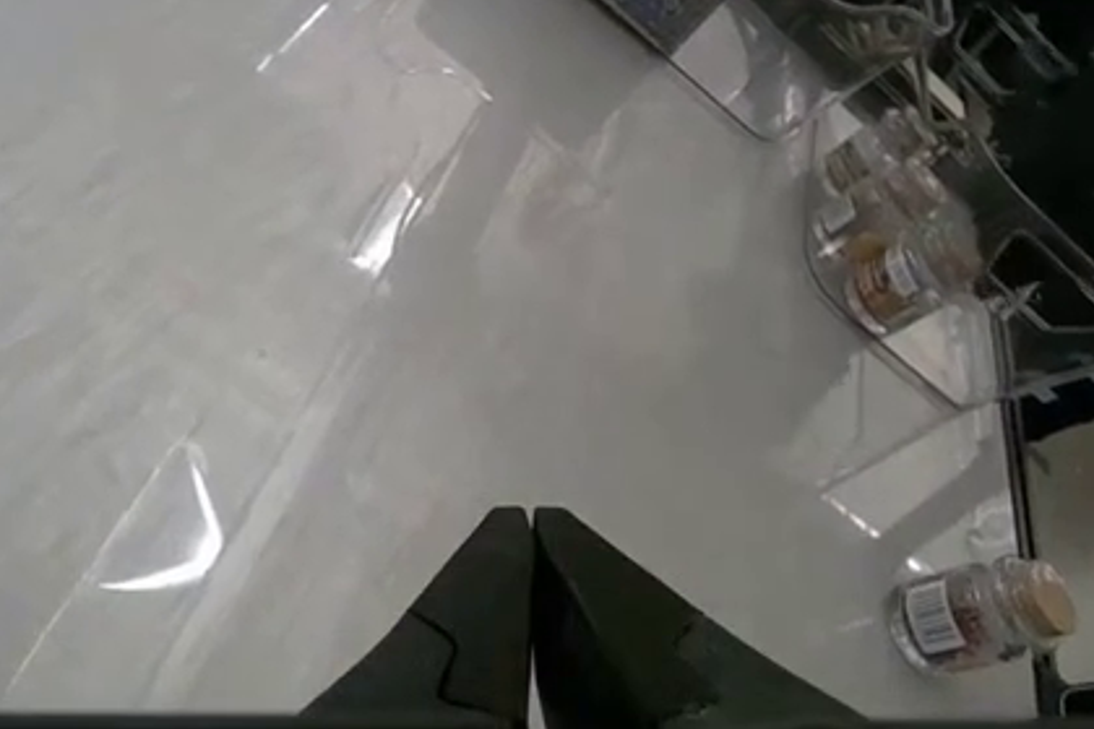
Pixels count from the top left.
**Question:** Quick check: width of the small jar seen at 978,615 in cm?
**Answer:** Approximately 3.9 centimeters

**Question:** Estimate the distance between the camera and the small jar seen at 978,615. (in cm)
**Answer:** Approximately 33.8 centimeters

